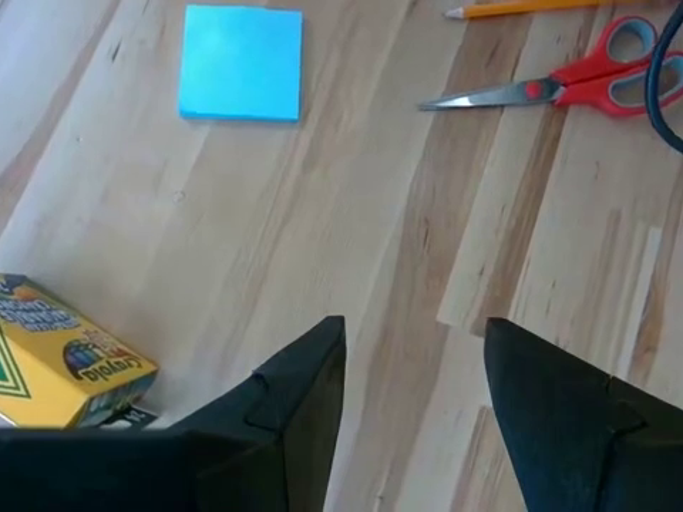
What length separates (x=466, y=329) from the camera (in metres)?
0.293

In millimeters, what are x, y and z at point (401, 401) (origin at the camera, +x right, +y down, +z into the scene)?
(38, 91, 284)

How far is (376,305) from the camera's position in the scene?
294 millimetres

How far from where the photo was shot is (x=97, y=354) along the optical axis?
24.9 cm

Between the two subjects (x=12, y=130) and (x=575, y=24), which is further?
(x=575, y=24)

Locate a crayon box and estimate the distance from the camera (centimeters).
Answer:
(22, 354), 21.5 centimeters

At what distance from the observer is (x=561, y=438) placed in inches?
2.68

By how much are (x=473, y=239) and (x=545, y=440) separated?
23.9cm

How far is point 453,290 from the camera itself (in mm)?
297

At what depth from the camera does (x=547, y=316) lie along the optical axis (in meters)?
0.295

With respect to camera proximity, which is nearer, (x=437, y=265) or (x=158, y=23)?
(x=437, y=265)

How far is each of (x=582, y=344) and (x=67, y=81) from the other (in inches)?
14.94

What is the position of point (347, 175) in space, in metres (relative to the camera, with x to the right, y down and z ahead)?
(0.005, -0.053, 0.308)

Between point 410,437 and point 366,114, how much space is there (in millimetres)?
213

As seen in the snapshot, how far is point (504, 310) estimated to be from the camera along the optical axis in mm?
295

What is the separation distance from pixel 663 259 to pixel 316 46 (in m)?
0.285

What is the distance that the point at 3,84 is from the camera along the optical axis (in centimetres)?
31.3

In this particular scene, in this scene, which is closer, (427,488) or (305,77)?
(427,488)
